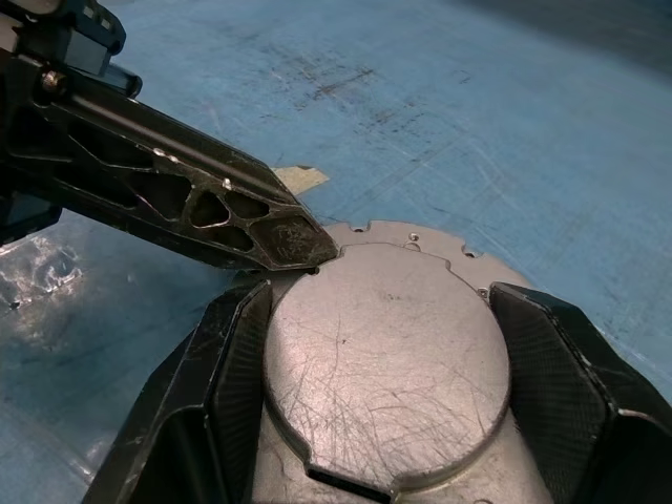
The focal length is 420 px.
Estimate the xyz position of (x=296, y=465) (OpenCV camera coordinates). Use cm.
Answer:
(-0.7, 3.9, 7.7)

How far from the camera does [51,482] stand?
0.11 metres

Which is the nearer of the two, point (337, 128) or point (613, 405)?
point (613, 405)

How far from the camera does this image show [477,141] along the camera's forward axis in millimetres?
231

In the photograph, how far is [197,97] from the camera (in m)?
0.24

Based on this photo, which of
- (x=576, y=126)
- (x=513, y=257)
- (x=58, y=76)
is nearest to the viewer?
(x=58, y=76)

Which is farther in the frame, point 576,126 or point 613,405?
point 576,126

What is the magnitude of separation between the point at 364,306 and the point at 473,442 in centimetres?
3.5

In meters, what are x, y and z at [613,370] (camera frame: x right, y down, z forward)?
(0.044, 0.018, 0.065)

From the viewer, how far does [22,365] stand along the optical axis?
0.424ft

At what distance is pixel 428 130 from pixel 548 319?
0.584 feet

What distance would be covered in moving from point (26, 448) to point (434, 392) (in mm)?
113

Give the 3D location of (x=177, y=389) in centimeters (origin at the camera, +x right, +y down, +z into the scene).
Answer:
(-2.4, 2.1, 6.4)

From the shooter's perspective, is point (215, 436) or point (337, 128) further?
point (337, 128)

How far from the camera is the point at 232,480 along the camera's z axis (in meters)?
0.07

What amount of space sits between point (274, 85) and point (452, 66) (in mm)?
128

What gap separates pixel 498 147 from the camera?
0.23m

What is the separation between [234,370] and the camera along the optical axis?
0.237 ft

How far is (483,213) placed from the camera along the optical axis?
0.635 feet

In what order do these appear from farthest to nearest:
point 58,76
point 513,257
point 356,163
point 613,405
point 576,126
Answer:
point 576,126 > point 356,163 > point 513,257 > point 58,76 > point 613,405

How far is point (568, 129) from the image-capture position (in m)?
0.25

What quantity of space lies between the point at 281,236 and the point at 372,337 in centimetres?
3.2

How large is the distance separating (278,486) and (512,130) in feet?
0.76
